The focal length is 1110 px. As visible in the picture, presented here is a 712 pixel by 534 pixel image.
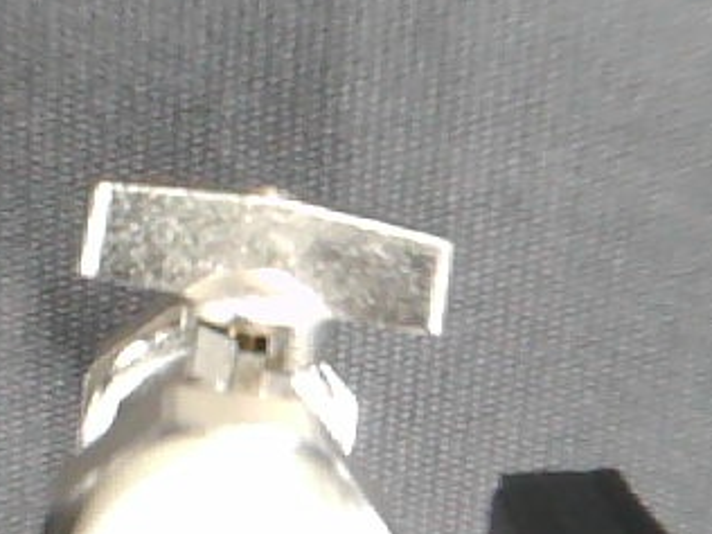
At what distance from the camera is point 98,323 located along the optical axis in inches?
7.25

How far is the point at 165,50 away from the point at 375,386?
2.67 inches

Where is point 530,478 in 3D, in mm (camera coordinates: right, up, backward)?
(16, -19, -106)

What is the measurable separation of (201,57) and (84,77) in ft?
0.063

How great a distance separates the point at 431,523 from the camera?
0.668ft

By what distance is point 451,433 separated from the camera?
20.0cm

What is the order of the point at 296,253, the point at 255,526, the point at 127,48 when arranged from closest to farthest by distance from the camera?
the point at 255,526, the point at 296,253, the point at 127,48

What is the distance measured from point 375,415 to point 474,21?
69 mm

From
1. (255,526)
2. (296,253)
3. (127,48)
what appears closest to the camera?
(255,526)

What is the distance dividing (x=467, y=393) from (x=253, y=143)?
57 millimetres

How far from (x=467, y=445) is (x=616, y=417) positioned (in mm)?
26

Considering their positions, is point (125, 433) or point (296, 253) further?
point (296, 253)

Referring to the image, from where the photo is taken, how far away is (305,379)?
13.8cm

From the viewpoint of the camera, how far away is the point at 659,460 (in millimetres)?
204

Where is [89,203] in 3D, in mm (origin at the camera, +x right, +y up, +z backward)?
(-44, 10, -179)

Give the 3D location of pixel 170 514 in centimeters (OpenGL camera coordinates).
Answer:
(-1.7, -2.2, -9.9)

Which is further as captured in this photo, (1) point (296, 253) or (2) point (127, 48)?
(2) point (127, 48)

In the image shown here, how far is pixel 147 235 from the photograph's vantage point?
13.5 centimetres

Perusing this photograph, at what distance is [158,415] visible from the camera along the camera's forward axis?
0.110 meters

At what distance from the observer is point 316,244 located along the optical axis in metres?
0.138

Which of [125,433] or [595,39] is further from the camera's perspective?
[595,39]

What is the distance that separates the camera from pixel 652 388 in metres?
0.201
